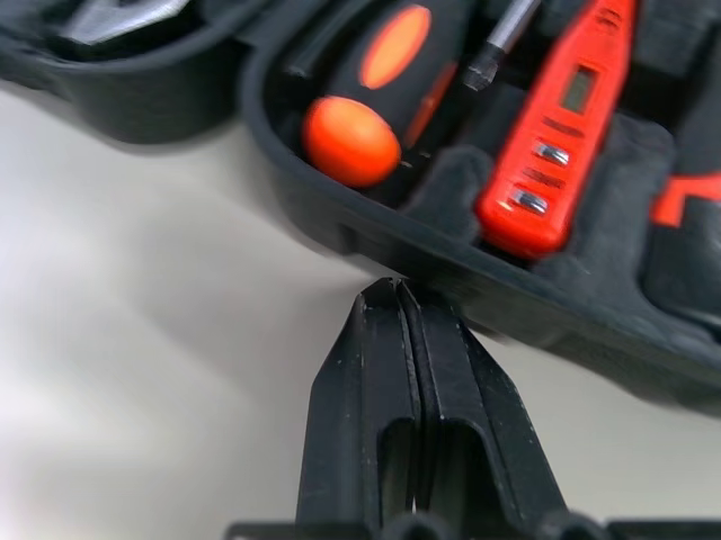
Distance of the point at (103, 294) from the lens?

I'd estimate 99 mm.

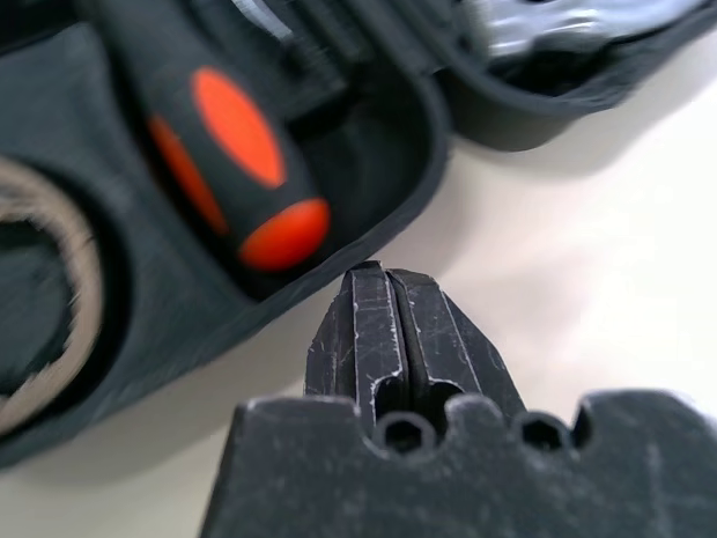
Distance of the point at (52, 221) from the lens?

I'd estimate 104 mm.

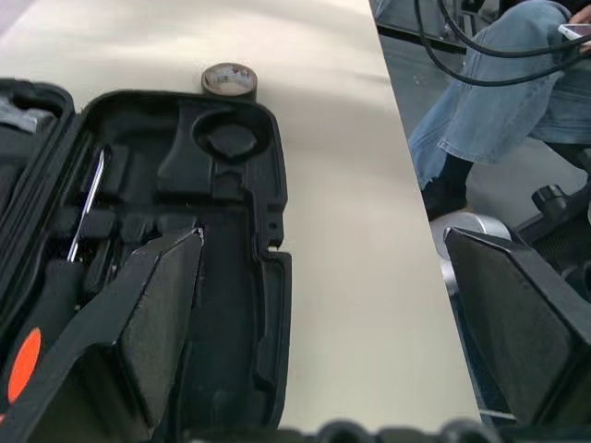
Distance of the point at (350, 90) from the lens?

I'd estimate 352 mm.

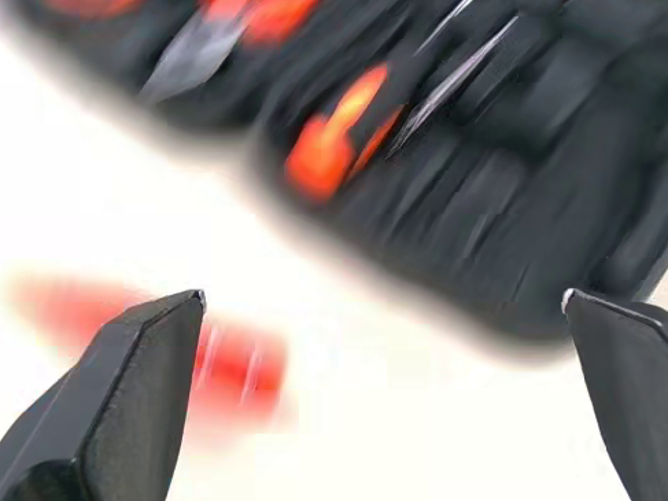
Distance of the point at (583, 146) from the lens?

I'd estimate 210 mm.

